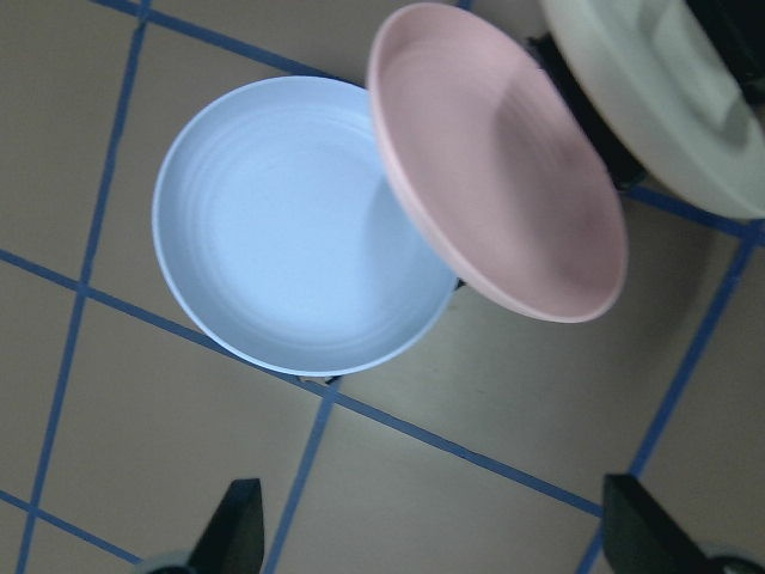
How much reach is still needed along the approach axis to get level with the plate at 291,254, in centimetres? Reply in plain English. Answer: In the pointing direction, the distance still to close between the jaws and the plate at 291,254 is 23.4 cm.
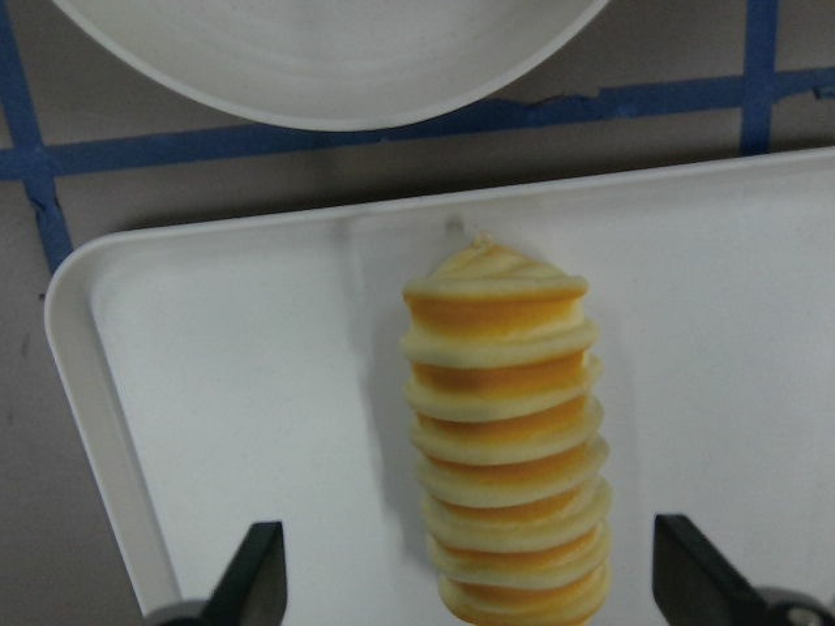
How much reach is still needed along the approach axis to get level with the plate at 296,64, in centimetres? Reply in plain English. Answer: In the pointing direction, the distance still to close between the jaws and the plate at 296,64 is 3.7 cm.
